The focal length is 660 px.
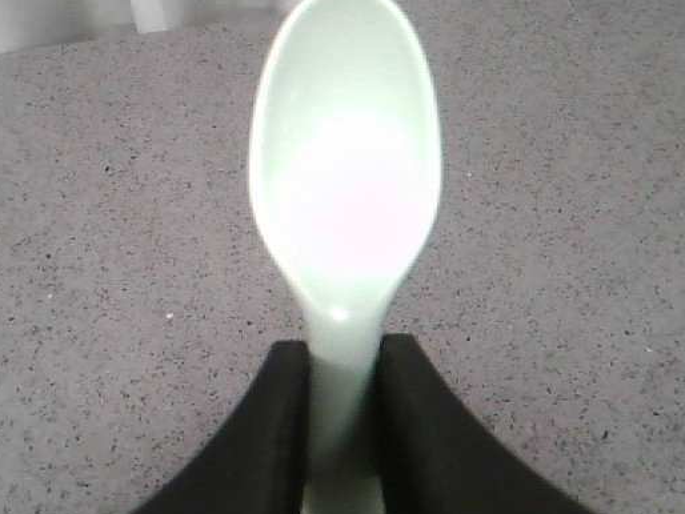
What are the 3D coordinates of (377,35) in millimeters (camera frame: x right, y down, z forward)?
(6, -37, 109)

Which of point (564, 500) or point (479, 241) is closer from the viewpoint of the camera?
point (564, 500)

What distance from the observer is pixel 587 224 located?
18.14 inches

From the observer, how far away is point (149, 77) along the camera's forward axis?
20.24 inches

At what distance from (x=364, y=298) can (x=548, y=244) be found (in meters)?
0.364

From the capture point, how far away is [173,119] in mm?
494

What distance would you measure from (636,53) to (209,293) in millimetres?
406

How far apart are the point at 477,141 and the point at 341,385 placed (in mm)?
409

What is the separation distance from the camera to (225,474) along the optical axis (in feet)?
0.254

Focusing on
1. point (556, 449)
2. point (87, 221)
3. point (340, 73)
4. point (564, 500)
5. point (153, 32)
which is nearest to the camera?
point (564, 500)

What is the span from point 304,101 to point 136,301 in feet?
1.082

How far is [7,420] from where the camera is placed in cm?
37.5

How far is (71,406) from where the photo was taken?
38.0 cm

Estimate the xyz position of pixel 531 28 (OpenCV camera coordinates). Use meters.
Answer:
(0.163, -0.197, 0.565)

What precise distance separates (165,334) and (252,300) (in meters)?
0.056

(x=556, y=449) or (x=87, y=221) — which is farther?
(x=87, y=221)

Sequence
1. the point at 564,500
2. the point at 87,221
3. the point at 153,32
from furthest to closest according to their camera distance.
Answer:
the point at 153,32 → the point at 87,221 → the point at 564,500

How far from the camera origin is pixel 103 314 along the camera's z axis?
409 millimetres

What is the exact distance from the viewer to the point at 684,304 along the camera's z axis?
432 mm

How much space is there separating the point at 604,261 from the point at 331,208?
0.374 metres

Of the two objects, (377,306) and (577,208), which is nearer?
(377,306)

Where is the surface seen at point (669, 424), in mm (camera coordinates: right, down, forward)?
(187, 95, 390)

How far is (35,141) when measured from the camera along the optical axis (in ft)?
1.562
